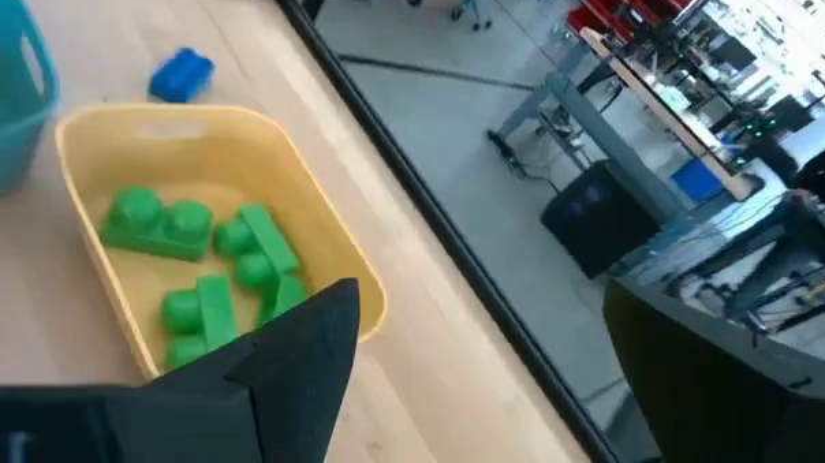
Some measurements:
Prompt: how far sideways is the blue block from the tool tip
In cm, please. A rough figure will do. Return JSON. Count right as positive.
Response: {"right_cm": -25}

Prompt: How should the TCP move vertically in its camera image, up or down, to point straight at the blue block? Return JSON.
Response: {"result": "up"}

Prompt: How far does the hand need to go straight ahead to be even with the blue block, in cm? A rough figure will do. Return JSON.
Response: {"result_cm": 32}

